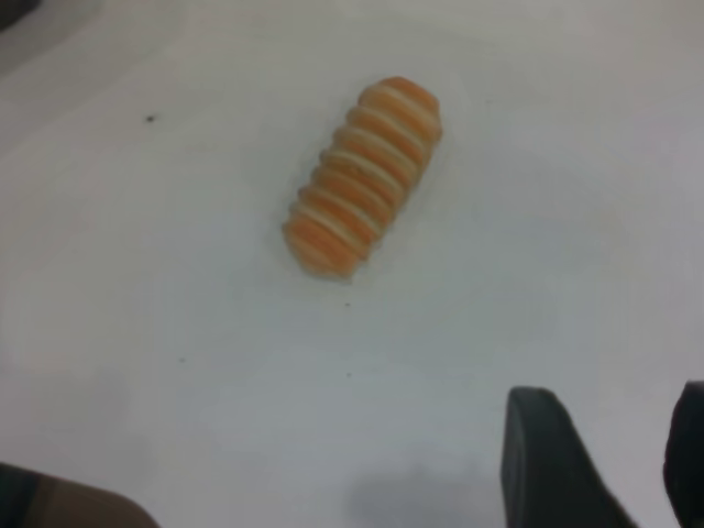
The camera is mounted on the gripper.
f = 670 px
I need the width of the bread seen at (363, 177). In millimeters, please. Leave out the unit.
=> 61
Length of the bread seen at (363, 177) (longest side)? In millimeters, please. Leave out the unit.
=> 143
